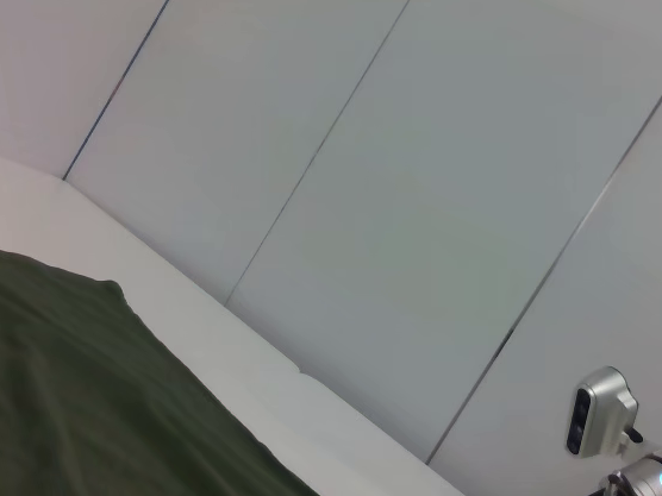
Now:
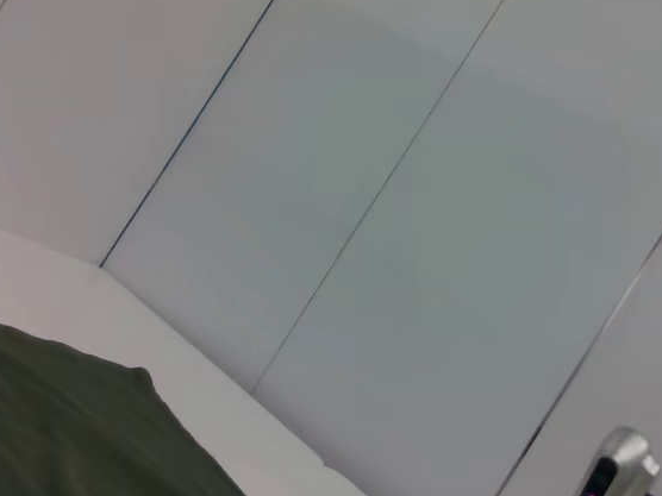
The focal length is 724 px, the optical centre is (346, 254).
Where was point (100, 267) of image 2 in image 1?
[63, 179]
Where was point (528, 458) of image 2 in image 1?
[499, 360]
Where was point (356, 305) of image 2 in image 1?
[329, 213]
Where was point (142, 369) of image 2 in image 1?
[112, 282]
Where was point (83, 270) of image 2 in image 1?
[46, 184]
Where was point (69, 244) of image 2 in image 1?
[30, 155]
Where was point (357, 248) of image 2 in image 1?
[330, 155]
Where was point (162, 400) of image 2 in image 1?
[133, 312]
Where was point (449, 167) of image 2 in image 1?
[423, 68]
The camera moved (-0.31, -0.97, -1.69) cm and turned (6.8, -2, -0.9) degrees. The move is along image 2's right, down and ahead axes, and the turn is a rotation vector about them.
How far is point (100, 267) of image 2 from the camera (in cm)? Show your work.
In image 1: (63, 179)
Lens distortion: small
With the camera's turn undone = (63, 179) rotated by (-6.8, 2, 0.9) degrees = (94, 261)
Disparity in x = 94 - 100 = -6 px, too small to triangulate
Depth by eye ≈ 127.3 cm
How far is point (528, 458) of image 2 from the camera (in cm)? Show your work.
In image 1: (499, 360)
Lens distortion: small
With the camera's turn undone = (499, 360) rotated by (-6.8, 2, 0.9) degrees = (527, 454)
Disparity in y = 454 - 458 = -4 px, too small to triangulate
Depth by eye ≈ 91.5 cm
